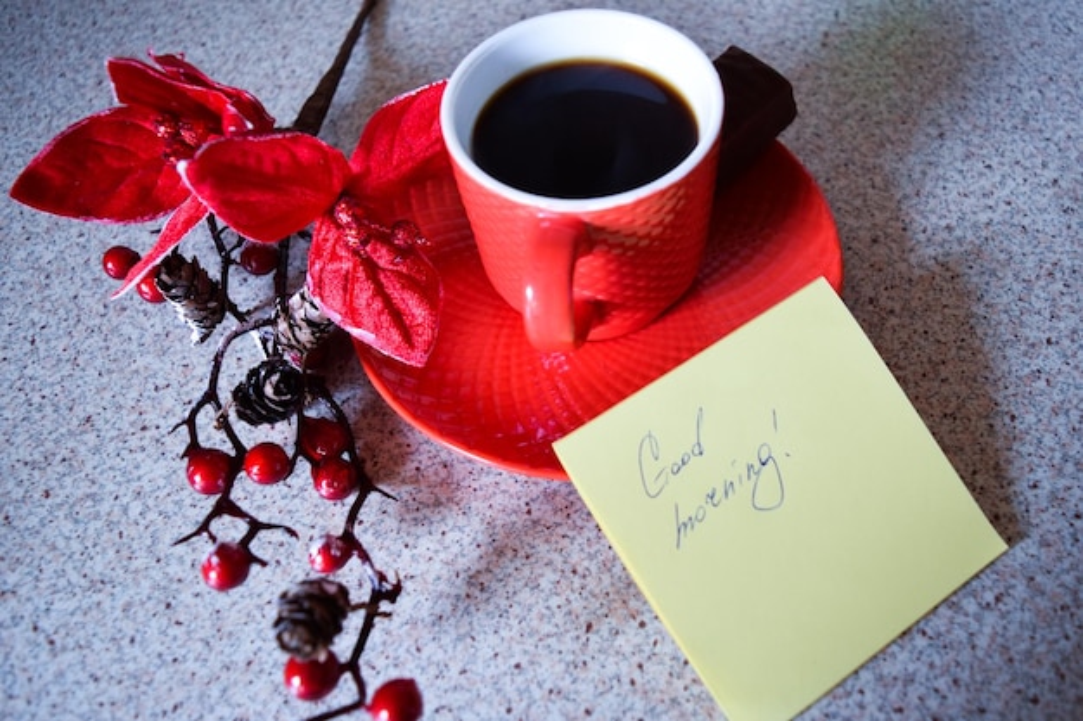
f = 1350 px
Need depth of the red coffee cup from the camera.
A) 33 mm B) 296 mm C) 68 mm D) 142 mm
B
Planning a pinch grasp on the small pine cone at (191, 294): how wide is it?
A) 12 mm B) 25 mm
A
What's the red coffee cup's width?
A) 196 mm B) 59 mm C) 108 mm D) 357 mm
B
